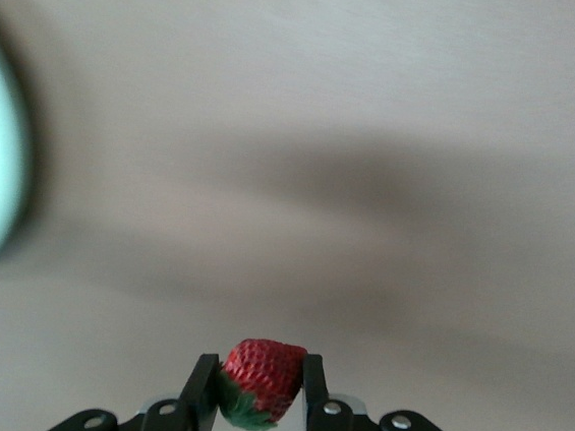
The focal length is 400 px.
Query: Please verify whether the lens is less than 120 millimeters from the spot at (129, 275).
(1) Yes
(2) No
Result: 2
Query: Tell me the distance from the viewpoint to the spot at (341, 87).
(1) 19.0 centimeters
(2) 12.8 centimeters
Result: 1
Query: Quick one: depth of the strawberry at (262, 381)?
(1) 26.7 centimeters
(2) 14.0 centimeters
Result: 2
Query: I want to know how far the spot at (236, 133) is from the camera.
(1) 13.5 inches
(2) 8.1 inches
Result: 2
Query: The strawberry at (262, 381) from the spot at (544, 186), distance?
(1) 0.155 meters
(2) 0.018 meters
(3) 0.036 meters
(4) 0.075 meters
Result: 1
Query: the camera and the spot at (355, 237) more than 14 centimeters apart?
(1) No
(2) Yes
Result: 2
